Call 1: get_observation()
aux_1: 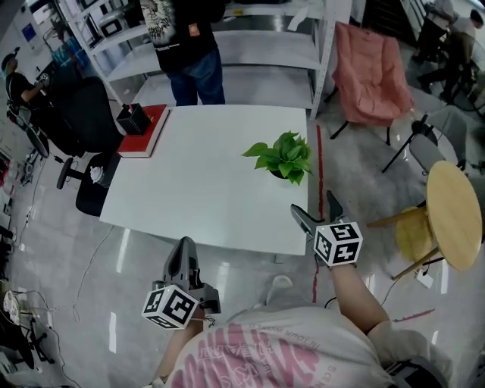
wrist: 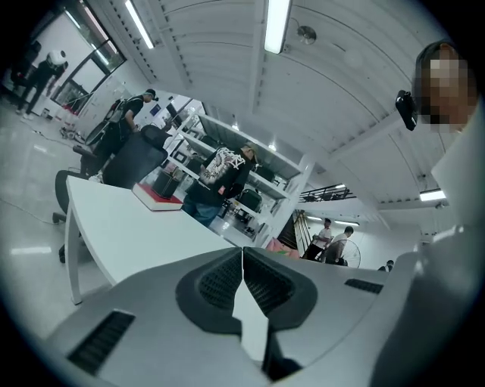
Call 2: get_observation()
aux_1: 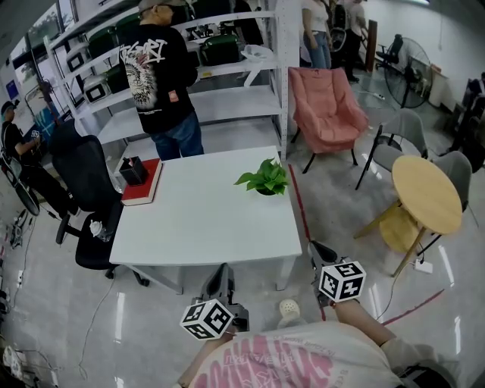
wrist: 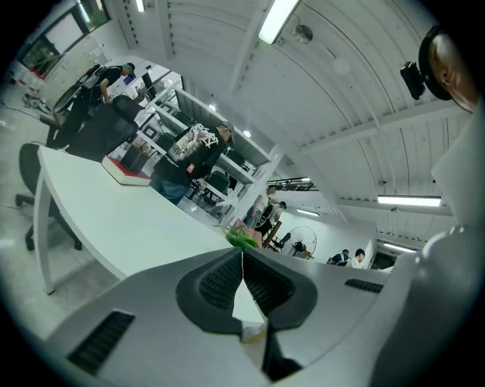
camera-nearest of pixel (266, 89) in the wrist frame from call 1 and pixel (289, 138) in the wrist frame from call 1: pixel (266, 89) in the wrist frame from call 1
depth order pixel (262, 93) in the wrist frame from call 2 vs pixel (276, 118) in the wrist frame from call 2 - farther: pixel (276, 118) in the wrist frame from call 2
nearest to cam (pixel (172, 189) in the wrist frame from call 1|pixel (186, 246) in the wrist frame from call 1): pixel (186, 246) in the wrist frame from call 1
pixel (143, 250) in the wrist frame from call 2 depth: 0.21 metres
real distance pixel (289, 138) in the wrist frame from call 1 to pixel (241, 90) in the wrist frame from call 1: 1.44 metres
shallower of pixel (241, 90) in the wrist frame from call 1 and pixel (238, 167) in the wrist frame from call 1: pixel (238, 167) in the wrist frame from call 1
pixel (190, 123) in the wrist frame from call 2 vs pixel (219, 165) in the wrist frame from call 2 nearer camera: pixel (190, 123) in the wrist frame from call 2
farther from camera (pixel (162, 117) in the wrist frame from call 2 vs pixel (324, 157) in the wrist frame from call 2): pixel (324, 157) in the wrist frame from call 2
